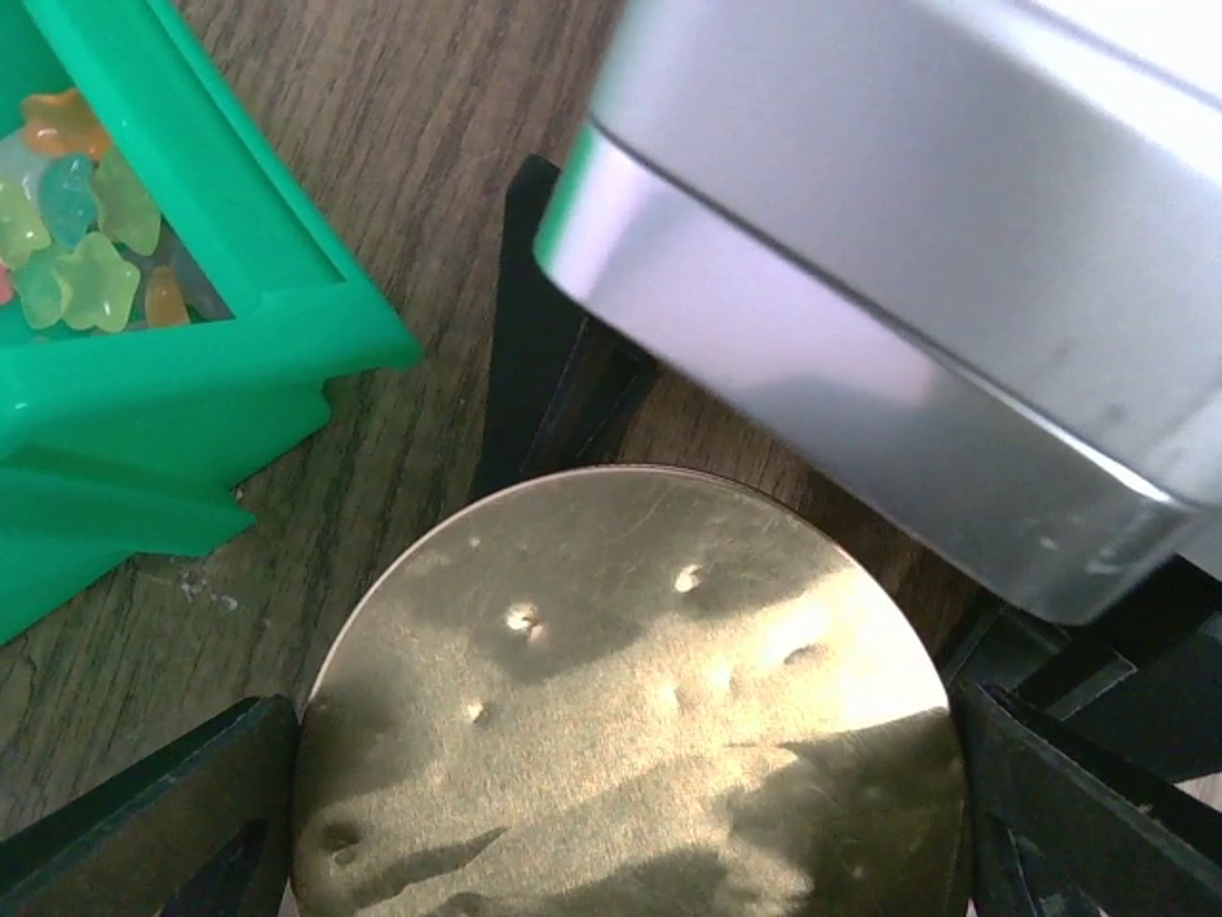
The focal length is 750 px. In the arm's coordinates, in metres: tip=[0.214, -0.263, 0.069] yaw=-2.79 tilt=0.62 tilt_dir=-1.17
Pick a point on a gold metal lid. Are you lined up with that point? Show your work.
Gold metal lid: at (621, 696)
Going straight down, the gripper lands at: (623, 737)
Offset right in the picture ≈ 0.000 m
Offset up in the picture ≈ 0.005 m
Picture right, in the arm's axes = (cos(yaw), sin(yaw)) = (cos(-2.79), sin(-2.79)) = (-0.939, -0.344)
Picture up, in the arm's axes = (-sin(yaw), cos(yaw)) = (0.344, -0.939)
Move = offset right · picture right + offset up · picture up = 0.000 · (-0.939, -0.344) + 0.005 · (0.344, -0.939) = (0.002, -0.005) m
New position = tip + move = (0.214, -0.263) + (0.002, -0.005) = (0.216, -0.268) m
Length of the move = √(0.002² + (-0.005)²) = 0.005 m
Lined up (within 0.02 m)? 0.005 < 0.02, so yes
